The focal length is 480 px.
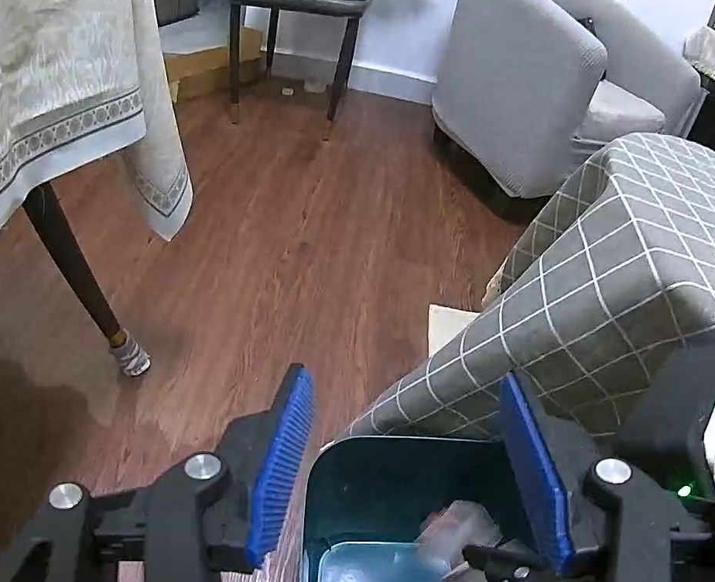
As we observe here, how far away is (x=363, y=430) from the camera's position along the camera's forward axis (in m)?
0.453

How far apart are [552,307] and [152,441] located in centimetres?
59.5

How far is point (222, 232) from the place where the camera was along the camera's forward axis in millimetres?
1002

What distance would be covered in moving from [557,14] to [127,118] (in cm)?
91.6

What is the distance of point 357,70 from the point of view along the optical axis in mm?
1652

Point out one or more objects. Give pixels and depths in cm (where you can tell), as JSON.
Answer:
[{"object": "wood floor", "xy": [284, 270], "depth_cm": 94.9}, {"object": "bin", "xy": [377, 472], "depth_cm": 45.3}, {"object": "grey checked cloth", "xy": [663, 286], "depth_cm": 24.6}, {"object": "carton", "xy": [462, 526]}]

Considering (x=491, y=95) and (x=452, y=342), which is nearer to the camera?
(x=452, y=342)

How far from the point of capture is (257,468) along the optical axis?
88 millimetres

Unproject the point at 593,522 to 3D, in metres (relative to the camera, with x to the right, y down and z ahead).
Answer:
(0.039, 0.041, 0.068)

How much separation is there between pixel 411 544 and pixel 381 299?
485 millimetres

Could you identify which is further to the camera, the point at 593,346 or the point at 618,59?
the point at 618,59

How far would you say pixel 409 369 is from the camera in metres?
0.825

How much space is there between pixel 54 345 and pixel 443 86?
3.860ft

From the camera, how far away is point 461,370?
36.4 centimetres

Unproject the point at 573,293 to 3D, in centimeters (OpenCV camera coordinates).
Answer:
(14.6, 0.3, 30.0)

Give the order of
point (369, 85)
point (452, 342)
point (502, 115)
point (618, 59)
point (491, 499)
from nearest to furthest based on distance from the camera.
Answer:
1. point (452, 342)
2. point (491, 499)
3. point (502, 115)
4. point (618, 59)
5. point (369, 85)

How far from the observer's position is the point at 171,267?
0.899 metres

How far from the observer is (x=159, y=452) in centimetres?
63.3
